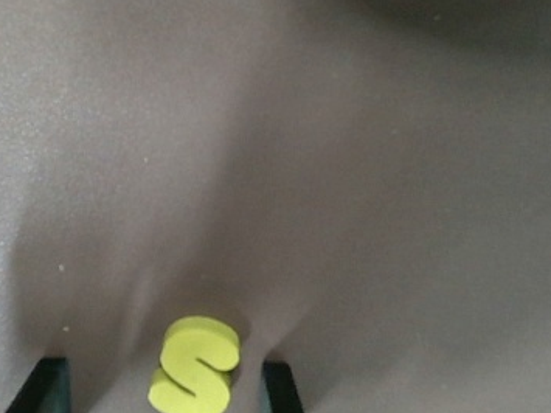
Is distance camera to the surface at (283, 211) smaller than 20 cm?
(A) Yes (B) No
(A)
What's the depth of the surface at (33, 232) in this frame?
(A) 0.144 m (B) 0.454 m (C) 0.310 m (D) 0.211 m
(A)
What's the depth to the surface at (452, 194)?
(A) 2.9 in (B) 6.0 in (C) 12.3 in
(B)
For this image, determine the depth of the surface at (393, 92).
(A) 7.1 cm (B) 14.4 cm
(B)
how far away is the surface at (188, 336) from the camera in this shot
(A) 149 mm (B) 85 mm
(A)
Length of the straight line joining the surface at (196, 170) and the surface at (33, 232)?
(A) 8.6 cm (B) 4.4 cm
(B)
